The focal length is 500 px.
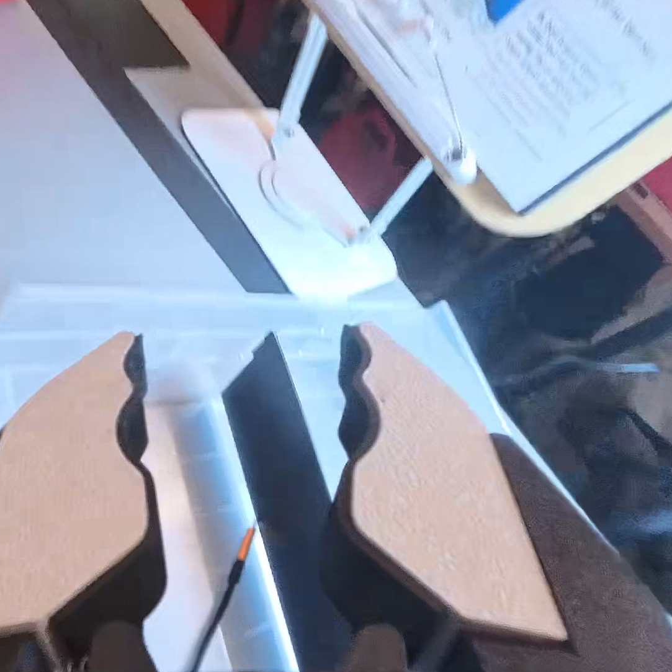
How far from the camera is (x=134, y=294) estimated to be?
0.212m

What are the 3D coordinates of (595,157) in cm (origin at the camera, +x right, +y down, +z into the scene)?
(15.2, -10.7, 34.6)

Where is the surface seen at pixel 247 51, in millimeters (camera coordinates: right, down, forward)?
(-377, -1133, 2042)

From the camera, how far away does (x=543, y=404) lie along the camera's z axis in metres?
2.090

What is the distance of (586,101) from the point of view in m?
0.345

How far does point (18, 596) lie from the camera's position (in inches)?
2.20

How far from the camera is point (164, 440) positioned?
294mm

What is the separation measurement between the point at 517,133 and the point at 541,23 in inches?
2.47

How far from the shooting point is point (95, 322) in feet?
0.695

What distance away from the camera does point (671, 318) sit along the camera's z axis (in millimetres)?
1740

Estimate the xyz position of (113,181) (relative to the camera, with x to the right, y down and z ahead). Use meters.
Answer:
(-0.177, -0.121, 0.376)

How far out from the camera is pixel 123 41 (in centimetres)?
47.1

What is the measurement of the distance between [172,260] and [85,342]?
0.541 ft

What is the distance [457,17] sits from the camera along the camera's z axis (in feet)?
1.177
